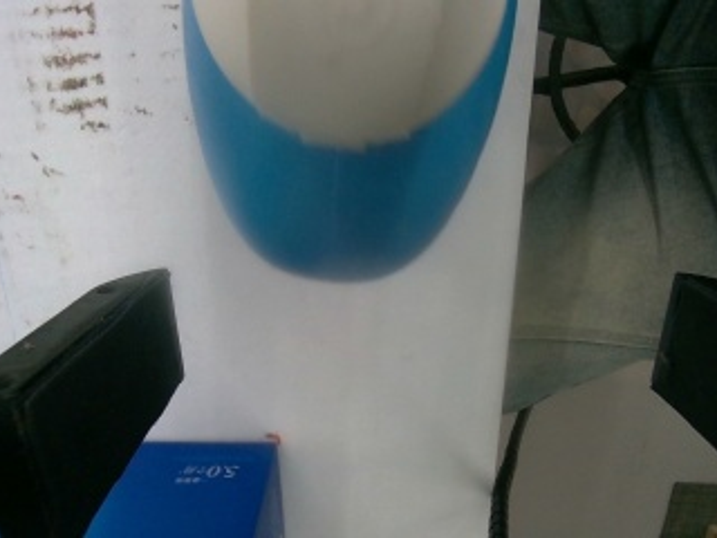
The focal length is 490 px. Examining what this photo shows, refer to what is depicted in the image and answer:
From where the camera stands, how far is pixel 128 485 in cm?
27.4

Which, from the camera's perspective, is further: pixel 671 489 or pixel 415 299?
pixel 671 489

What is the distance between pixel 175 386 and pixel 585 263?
369 millimetres

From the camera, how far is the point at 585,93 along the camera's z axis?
0.80 metres

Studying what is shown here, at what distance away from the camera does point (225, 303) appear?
283 mm

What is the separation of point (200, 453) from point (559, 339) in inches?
10.99

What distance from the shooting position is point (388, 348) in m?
0.29

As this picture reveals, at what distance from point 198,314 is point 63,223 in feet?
0.29

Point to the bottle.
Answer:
(346, 144)

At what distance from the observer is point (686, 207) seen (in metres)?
0.37

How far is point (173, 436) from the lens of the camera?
0.31 m

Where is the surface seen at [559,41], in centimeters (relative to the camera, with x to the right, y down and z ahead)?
(30.8, -35.0, 73.6)

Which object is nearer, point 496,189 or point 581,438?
point 496,189

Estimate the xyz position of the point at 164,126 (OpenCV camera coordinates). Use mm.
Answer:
(-101, -75, 255)

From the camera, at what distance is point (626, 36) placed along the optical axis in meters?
0.39

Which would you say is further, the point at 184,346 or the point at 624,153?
the point at 624,153

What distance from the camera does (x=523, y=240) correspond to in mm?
416

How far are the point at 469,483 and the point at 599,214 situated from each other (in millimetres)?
239
